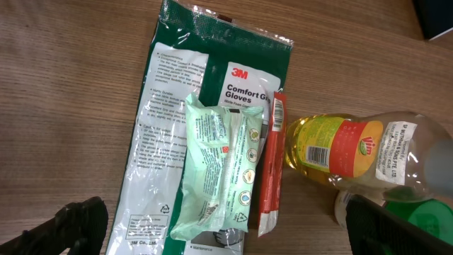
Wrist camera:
To line the yellow oil bottle @ [340, 144] up vertically with the red sachet @ [272, 163] in the picture, must the yellow oil bottle @ [340, 144] slide to the left? -> yes
Suppose a grasp at the current spot misses the red sachet @ [272, 163]. Seen from the camera, which side of the empty grasp is the red sachet @ [272, 163] on, left or right? -> right
If you swept your gaze across the photo from one side edge to the other, which edge, right or left, should you start from to reach the yellow oil bottle @ [340, 144] as early as possible? -> right
